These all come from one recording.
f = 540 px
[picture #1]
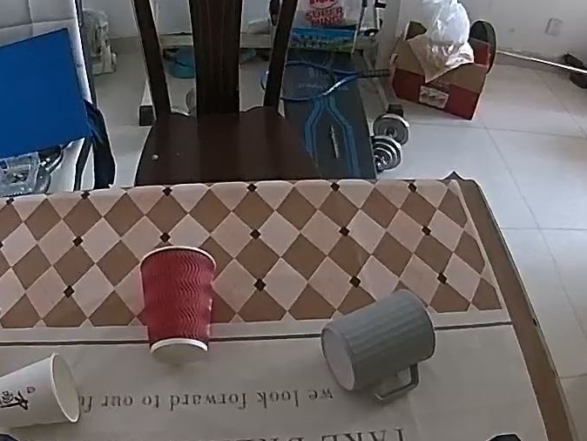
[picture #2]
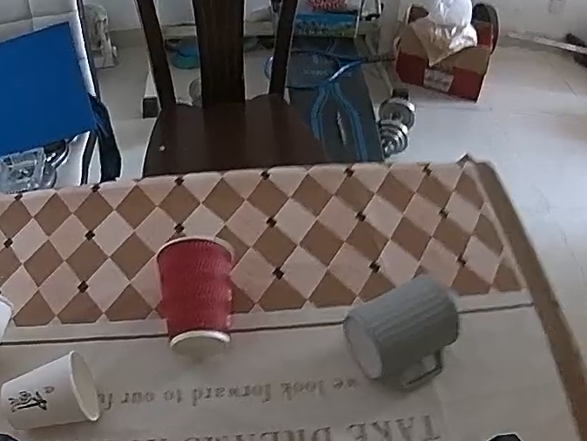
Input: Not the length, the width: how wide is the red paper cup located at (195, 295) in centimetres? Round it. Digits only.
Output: 8
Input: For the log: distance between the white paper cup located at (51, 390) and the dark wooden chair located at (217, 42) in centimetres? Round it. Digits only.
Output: 107
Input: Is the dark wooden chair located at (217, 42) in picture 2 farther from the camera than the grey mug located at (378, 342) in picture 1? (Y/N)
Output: Y.
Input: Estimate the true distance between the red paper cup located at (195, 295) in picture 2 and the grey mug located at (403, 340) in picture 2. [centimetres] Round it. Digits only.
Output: 22
